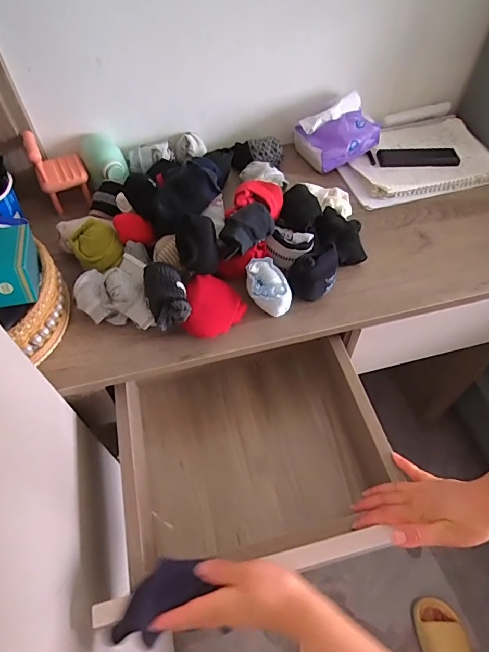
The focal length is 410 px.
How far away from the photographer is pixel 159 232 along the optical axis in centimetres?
58.2

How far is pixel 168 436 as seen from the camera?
0.609 meters

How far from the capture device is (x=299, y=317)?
1.845 ft

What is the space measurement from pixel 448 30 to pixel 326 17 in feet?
0.872

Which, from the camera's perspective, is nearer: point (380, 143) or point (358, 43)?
point (380, 143)

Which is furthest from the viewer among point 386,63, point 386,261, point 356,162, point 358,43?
point 386,63

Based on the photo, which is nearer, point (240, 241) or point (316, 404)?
point (240, 241)

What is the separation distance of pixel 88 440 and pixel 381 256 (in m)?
0.505

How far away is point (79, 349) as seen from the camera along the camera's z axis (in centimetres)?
53.5

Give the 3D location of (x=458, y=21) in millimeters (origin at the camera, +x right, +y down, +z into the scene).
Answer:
(392, -560, 742)

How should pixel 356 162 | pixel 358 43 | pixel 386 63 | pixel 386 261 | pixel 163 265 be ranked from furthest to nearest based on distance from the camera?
1. pixel 386 63
2. pixel 358 43
3. pixel 356 162
4. pixel 386 261
5. pixel 163 265

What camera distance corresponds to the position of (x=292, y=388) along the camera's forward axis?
651mm

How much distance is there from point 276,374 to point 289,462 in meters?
0.135

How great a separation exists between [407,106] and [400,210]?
58.2cm

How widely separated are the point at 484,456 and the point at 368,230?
2.470 feet

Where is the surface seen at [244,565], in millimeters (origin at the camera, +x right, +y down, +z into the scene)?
(0, 226, 395)

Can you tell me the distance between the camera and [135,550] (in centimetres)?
45.7

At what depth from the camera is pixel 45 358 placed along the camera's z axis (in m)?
0.522

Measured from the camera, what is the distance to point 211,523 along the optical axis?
1.779 feet

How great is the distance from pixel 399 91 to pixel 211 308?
84.9 centimetres

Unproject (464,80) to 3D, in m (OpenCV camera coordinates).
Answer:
(0.539, -0.600, 0.994)

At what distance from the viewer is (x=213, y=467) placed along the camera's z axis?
1.932ft

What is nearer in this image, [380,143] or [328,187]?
[328,187]
